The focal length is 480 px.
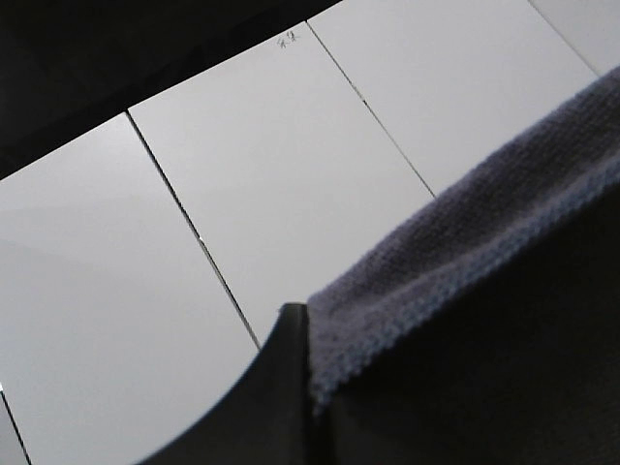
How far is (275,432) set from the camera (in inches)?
2.59

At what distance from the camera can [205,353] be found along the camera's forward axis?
2.538 feet

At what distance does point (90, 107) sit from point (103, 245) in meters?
1.773

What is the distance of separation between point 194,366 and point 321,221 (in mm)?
316

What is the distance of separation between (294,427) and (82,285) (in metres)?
0.832

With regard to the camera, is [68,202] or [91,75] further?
[91,75]

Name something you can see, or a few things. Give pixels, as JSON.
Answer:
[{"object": "towel", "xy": [455, 233]}]

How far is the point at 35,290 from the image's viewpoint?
0.802 m

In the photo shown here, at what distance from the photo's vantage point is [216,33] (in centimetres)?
272.2

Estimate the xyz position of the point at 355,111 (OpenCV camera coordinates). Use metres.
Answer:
(0.088, -0.187, 0.899)

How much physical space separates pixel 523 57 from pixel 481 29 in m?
0.098

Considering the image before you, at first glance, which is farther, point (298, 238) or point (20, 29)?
point (20, 29)

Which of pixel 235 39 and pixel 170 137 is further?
pixel 235 39

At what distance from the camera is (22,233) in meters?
0.830

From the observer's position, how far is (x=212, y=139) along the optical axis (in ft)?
2.895

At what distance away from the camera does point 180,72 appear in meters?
2.586

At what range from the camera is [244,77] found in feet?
3.008

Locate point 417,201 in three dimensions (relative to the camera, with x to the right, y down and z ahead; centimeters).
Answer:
(19.3, -1.7, 84.6)
